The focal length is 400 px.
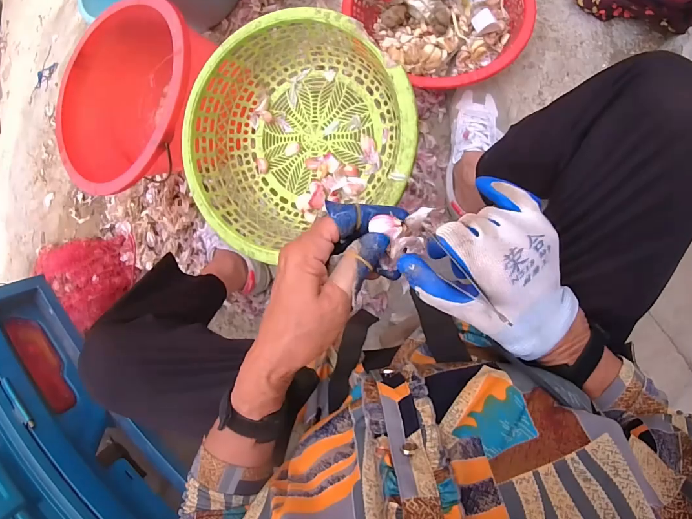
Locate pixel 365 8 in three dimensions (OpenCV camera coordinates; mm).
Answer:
(34, -500, 677)

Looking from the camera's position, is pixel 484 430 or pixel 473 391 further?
pixel 473 391

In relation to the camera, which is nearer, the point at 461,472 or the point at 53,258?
the point at 461,472

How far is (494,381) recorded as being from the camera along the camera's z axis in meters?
0.274

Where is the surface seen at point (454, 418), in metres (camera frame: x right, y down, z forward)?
(0.077, 0.113, 0.262)

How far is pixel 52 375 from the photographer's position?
58.3cm

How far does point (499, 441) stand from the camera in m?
0.230

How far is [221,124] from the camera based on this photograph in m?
0.586

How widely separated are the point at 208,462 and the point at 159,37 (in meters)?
0.951

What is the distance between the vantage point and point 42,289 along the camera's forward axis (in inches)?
24.81

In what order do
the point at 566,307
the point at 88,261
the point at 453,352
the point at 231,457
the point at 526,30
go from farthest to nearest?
the point at 88,261 → the point at 526,30 → the point at 453,352 → the point at 231,457 → the point at 566,307

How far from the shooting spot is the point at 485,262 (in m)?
0.262

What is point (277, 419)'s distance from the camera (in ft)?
1.118

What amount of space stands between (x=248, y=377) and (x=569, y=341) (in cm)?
26.1

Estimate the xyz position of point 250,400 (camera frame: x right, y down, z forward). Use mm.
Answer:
(-80, 116, 310)

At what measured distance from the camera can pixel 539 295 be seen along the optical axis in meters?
0.270

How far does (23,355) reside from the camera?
0.562 metres

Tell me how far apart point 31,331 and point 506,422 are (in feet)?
2.704

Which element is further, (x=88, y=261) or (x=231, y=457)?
(x=88, y=261)

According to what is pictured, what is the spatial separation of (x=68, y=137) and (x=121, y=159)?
0.149 meters

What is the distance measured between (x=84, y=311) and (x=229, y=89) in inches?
30.41

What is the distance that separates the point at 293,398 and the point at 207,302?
0.404m

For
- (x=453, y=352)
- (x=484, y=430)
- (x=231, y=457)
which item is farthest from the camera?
(x=453, y=352)
